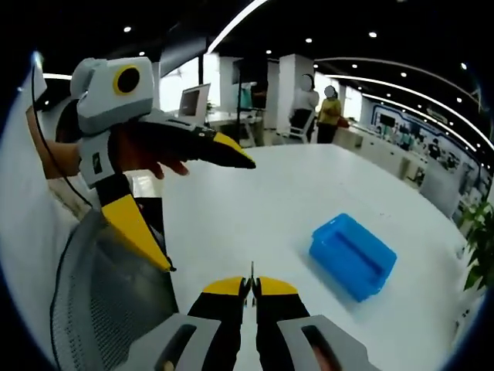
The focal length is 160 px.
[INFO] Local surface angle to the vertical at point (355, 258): 88°
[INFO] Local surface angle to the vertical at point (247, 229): 90°
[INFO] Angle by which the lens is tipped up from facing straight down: 60°
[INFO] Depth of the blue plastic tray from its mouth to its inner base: 47 mm
